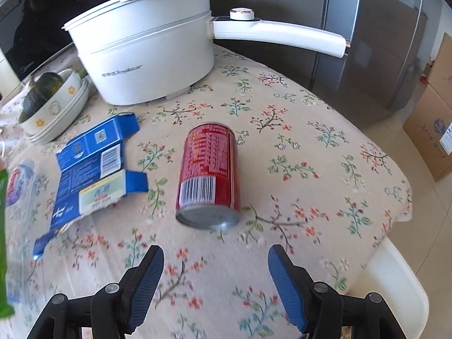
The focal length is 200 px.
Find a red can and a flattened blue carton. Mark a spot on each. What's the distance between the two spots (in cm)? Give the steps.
Red can: at (209, 173), depth: about 14.4 cm
Flattened blue carton: at (98, 163), depth: about 22.2 cm
Difference in the image plane: about 14.8 cm
Depth difference = 22.2 - 14.4 = 7.8 cm
Total distance = sqrt(difference in the image plane^2 + depth difference^2) = sqrt(14.8^2 + 7.8^2) = 16.7 cm
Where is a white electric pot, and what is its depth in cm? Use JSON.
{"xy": [150, 49], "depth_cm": 18.6}
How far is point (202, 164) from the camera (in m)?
0.148
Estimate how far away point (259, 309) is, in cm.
14.0
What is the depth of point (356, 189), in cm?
17.7
